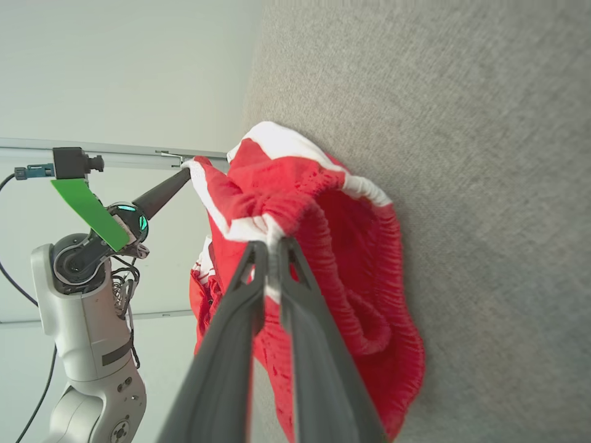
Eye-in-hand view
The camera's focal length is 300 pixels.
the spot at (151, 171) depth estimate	79.4 cm
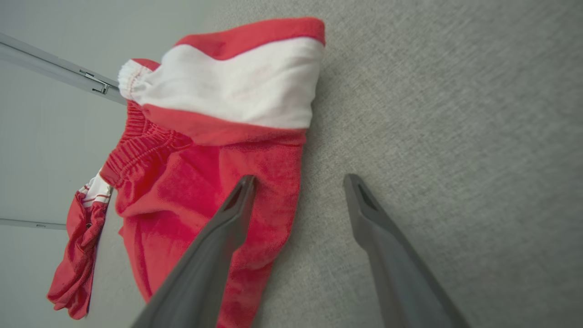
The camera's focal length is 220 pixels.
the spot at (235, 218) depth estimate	7.9 cm
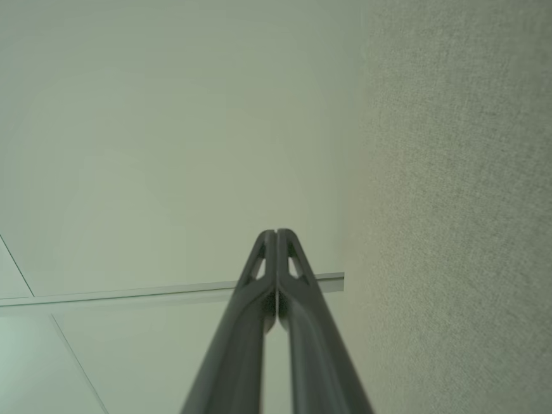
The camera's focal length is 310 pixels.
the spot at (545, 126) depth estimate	11.7 cm
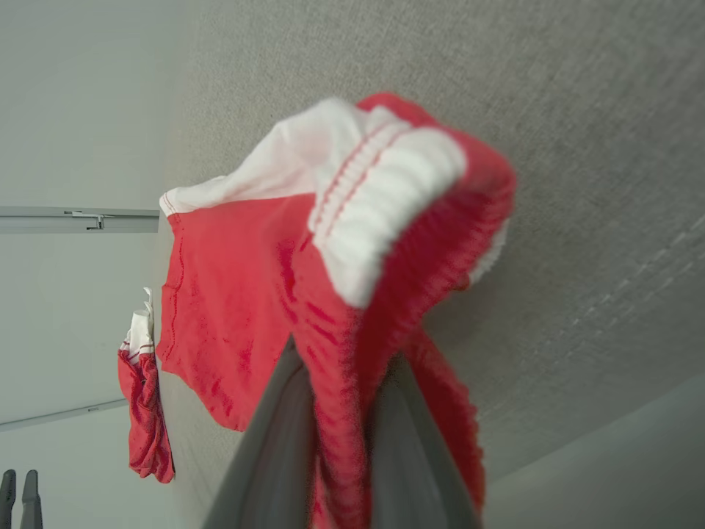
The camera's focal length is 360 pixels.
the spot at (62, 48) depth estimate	55.6 cm
